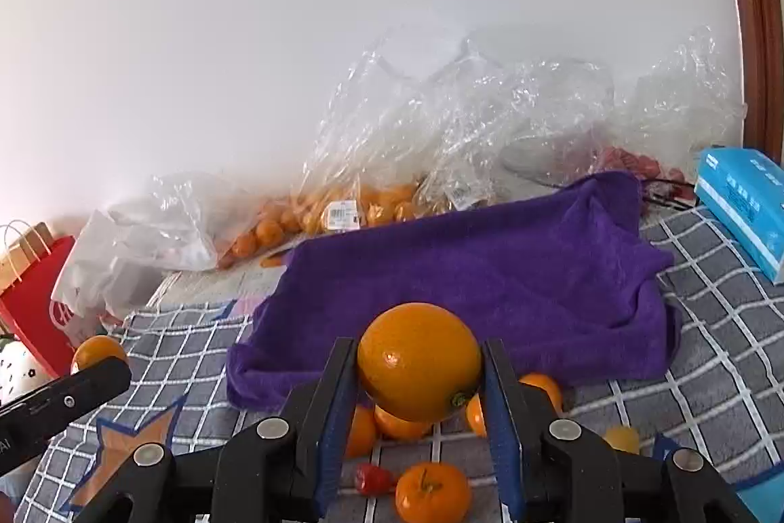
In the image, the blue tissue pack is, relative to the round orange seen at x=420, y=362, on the right.
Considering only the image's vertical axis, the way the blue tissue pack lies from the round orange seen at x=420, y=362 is up.
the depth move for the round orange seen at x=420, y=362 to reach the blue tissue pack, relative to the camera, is farther
